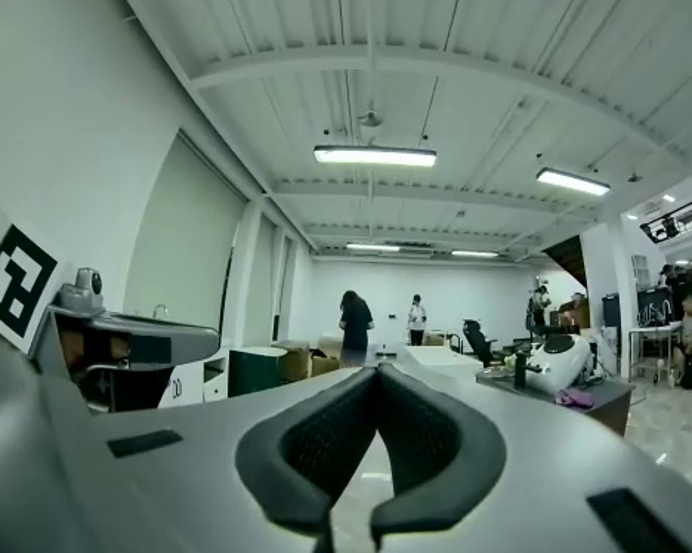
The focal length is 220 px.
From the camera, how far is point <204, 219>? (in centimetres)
220.9

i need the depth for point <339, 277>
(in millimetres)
4865

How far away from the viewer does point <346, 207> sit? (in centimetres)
365.1

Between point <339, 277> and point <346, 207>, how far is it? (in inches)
66.8

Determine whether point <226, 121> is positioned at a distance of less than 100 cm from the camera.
No

